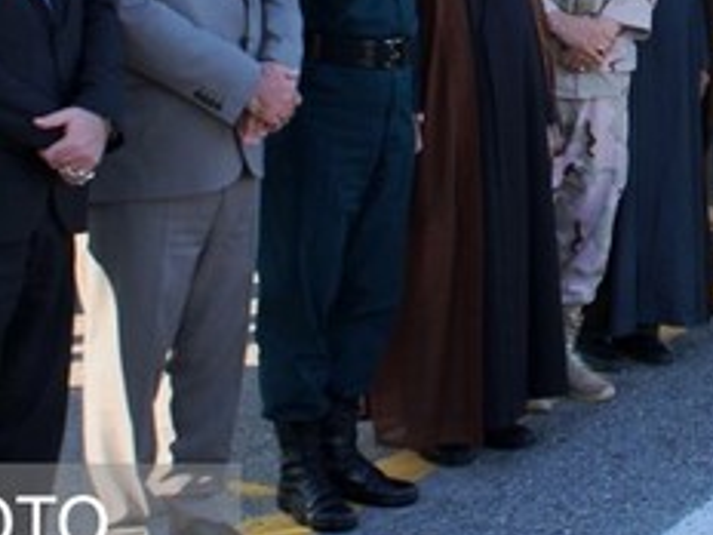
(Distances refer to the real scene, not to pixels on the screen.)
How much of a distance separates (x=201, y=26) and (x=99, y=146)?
23.3 inches

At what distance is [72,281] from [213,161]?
52cm

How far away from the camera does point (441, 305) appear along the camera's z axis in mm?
5292

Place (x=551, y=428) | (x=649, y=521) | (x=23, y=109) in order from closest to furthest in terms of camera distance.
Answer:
(x=23, y=109)
(x=649, y=521)
(x=551, y=428)

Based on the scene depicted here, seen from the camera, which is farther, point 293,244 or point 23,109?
point 293,244

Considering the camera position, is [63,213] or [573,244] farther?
[573,244]

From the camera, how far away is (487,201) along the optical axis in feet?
17.4

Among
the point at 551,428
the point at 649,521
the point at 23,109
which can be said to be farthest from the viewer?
the point at 551,428

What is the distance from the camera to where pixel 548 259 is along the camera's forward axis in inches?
217

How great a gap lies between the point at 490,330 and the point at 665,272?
49.5 inches

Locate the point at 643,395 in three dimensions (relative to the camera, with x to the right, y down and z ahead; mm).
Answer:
(967, 431, 6039)

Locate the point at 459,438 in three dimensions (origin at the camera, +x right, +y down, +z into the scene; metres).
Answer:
(0.31, 0.50, 5.34)

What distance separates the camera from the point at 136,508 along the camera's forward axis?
4.56 metres

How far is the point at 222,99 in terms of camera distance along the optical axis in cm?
439

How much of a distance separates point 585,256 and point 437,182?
3.04 ft

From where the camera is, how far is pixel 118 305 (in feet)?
14.7

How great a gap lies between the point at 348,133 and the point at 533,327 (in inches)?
39.6

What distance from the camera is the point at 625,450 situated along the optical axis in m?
5.46

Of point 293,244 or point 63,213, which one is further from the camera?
point 293,244

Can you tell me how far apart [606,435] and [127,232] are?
187 centimetres

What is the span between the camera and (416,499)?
5077mm

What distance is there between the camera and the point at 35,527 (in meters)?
4.21

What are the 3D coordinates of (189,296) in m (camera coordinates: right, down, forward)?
(-0.42, 0.07, 4.60)
